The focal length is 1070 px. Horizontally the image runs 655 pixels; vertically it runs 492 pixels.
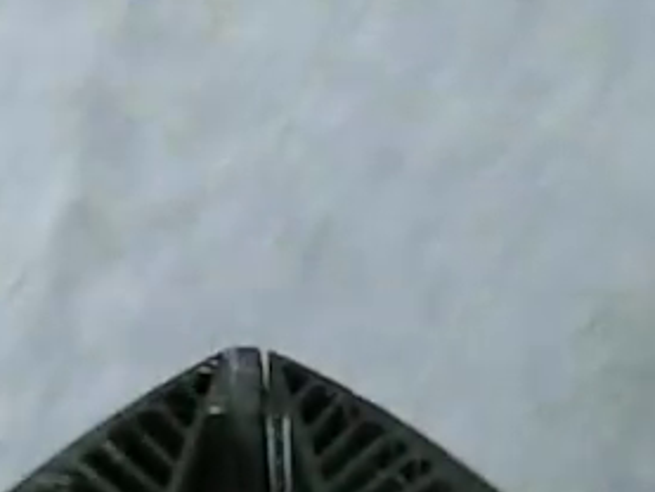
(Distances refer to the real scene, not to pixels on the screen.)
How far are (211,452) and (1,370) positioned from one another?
26.1 cm

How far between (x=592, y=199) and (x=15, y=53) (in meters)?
0.221

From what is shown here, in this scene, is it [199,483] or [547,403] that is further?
[547,403]

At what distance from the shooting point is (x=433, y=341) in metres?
0.374

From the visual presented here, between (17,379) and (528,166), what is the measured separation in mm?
196

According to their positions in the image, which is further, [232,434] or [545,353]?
[545,353]

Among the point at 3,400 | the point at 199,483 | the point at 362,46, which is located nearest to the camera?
the point at 199,483

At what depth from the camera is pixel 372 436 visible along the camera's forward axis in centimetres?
11.2

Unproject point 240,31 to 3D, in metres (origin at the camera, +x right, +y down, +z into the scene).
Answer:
(-0.034, -0.082, 0.409)

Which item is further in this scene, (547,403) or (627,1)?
(627,1)

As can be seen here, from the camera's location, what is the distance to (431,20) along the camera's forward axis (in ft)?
1.370

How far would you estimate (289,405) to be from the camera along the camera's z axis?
11.7cm

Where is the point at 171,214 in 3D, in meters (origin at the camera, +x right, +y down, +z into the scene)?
(-0.056, -0.011, 0.383)

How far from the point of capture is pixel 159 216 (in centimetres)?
38.2

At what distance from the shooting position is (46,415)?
1.167 ft

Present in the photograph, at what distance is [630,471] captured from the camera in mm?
360

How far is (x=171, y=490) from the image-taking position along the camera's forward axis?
0.342 feet

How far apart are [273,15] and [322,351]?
0.134 m

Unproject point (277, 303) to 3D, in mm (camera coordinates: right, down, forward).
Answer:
(-17, 20, 375)

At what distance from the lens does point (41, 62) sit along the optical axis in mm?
400

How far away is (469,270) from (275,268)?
0.227ft

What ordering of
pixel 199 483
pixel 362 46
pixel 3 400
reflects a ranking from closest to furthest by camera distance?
pixel 199 483, pixel 3 400, pixel 362 46

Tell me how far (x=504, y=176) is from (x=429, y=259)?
0.144 ft
